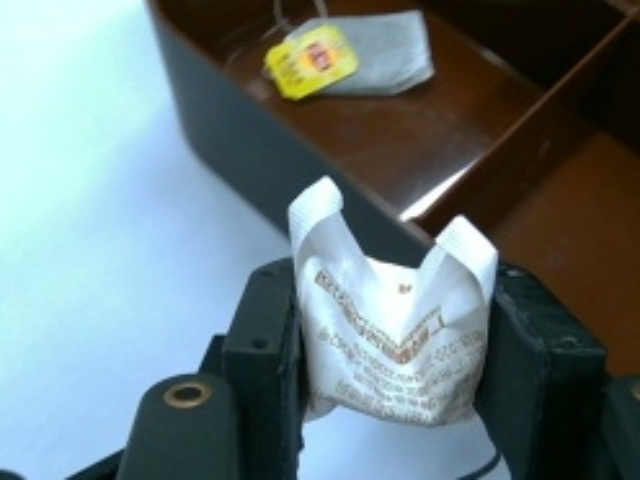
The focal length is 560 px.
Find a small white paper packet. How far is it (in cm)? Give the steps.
Pixel: (390, 339)
Opposite edges: (298, 301), (489, 301)
Size in the image = 489 - 298 = 191 px
Actual size: about 2.9 cm
Distance = focal length * actual size / size in the image = 560 * 2.9 / 191 = 8.5 cm
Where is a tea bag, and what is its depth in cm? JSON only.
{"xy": [360, 52], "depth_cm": 22.5}
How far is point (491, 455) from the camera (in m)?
0.175
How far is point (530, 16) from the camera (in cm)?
21.7
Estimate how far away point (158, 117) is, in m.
0.219
